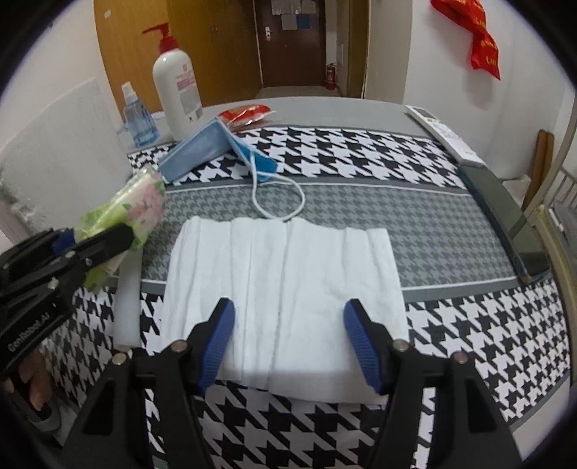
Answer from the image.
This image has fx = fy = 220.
What is the depth value of the point at 197,171? No need to be exact.
Roughly 22cm.

Estimate depth: the point at 364,237. No need to be exact.
Roughly 15cm.

Estimate how far the point at 432,262 lies from the point at 437,86 in the physical scene. No need to be exact.
Roughly 127cm.

Does the point at 208,408 lie beyond 4cm of the camera? (yes/no)
Yes.

How far does the point at 320,116 lie from the point of view of this shot? No need to be exact.
Roughly 29cm.

Camera distance of the point at 437,86? No need to be exact.
Roughly 75cm.

Estimate the real-world distance between the point at 197,171 and the point at 208,408. No need to be exact.
Roughly 22cm.

